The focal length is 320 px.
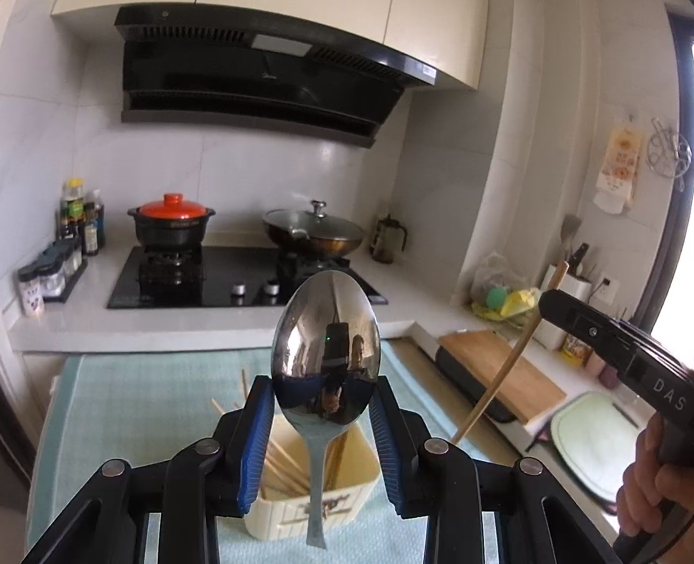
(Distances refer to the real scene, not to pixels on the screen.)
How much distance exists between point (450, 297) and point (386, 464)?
1.028 m

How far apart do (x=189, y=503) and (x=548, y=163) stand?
3.878 ft

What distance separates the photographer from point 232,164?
1046mm

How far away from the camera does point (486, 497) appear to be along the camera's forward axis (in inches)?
2.55

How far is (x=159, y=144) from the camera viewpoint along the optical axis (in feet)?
2.922

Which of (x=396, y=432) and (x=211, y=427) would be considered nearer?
(x=396, y=432)

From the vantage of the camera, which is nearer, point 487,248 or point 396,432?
point 396,432

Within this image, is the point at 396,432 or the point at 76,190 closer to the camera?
the point at 396,432

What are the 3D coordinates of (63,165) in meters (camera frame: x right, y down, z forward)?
(-0.878, -0.394, 0.674)

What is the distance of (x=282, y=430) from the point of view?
1.269 feet

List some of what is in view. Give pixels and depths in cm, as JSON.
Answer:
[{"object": "black hob", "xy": [239, 281], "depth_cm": 79.4}, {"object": "lidded wok", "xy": [314, 231], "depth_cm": 87.2}, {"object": "cream utensil holder", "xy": [280, 518], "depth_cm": 28.9}, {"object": "orange-lidded pot", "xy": [172, 223], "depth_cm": 72.1}, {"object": "steel spoon", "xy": [325, 354], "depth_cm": 10.9}, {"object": "teal mat", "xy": [134, 406], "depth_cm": 45.1}]

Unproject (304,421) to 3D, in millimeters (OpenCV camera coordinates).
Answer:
(-15, 52, 112)

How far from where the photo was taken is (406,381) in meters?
0.718

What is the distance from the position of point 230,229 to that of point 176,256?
369mm

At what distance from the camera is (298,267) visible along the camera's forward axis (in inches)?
37.22

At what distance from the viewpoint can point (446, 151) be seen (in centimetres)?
106.5

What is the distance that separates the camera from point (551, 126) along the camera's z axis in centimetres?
84.2

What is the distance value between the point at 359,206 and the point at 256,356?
85.4 cm
